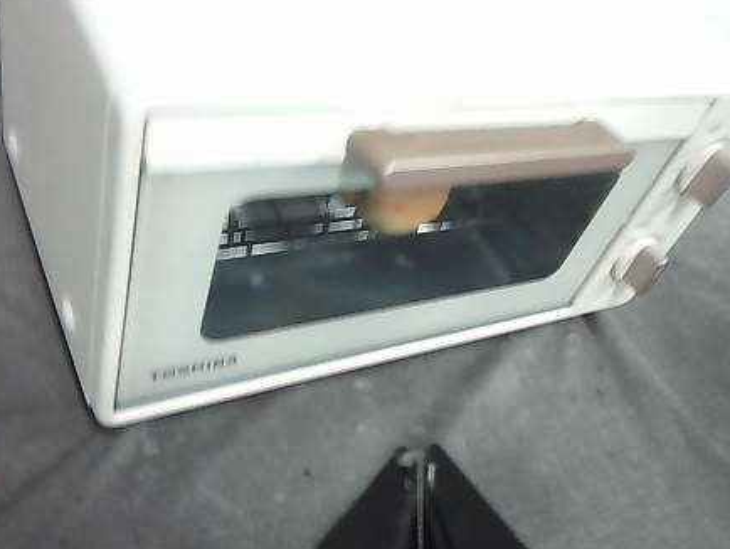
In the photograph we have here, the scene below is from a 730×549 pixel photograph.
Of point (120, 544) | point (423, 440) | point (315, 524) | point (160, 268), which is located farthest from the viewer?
point (423, 440)

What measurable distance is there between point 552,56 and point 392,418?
0.710ft

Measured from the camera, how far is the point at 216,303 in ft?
1.109

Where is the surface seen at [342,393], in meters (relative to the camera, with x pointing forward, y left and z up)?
(0.442, 0.013, -0.069)

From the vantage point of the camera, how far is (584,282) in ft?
1.624

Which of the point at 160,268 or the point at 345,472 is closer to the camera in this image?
the point at 160,268

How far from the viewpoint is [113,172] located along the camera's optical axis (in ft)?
0.873

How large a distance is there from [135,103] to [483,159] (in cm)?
12.9

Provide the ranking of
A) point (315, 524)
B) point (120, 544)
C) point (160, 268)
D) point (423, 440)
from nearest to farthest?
point (160, 268)
point (120, 544)
point (315, 524)
point (423, 440)

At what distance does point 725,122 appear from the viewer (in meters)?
0.409

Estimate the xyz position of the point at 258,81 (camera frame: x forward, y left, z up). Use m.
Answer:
(0.267, 0.036, 0.066)

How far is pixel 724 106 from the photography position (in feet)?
1.306

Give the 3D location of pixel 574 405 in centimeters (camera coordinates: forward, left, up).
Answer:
(48.9, -13.6, -8.5)

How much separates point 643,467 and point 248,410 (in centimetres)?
24.7

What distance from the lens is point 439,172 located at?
29.1 cm

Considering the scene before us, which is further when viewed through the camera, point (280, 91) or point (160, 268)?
point (160, 268)

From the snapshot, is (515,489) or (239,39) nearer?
(239,39)

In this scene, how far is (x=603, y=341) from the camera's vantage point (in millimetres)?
541

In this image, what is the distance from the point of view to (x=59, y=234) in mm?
355

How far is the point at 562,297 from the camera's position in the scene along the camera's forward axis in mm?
498

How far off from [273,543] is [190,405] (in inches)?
3.04

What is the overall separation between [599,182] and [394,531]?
364 mm

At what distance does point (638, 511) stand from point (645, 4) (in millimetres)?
300
